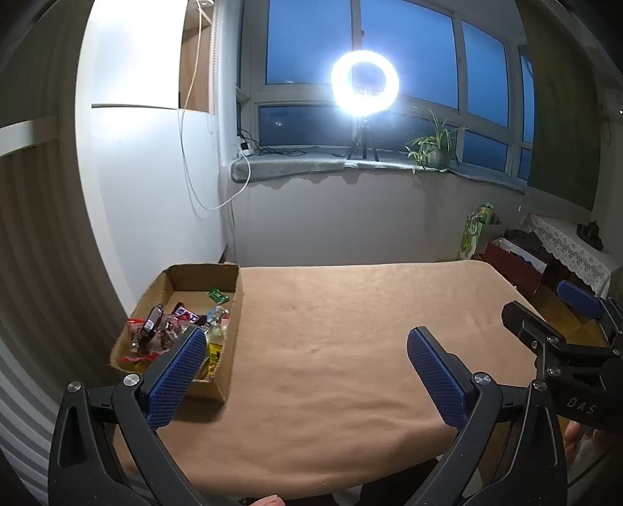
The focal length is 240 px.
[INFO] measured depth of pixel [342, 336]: 36.9 cm.
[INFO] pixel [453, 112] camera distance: 137.3 cm.
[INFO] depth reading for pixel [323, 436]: 22.3 cm.
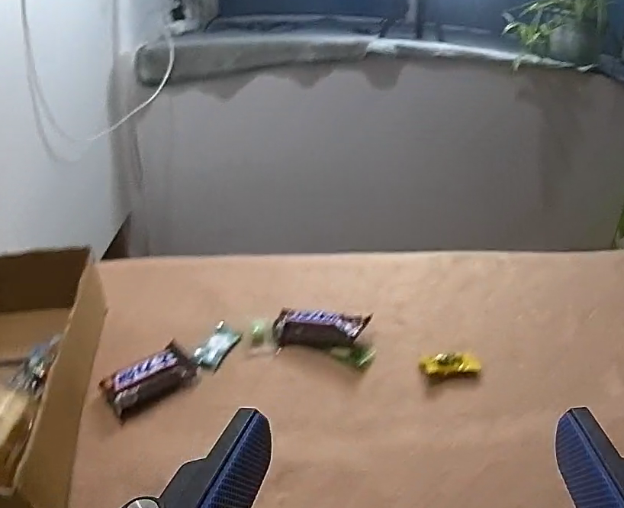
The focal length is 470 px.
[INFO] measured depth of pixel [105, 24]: 69.9 cm.
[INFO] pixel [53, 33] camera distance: 53.0 cm.
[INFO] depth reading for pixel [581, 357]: 35.2 cm.
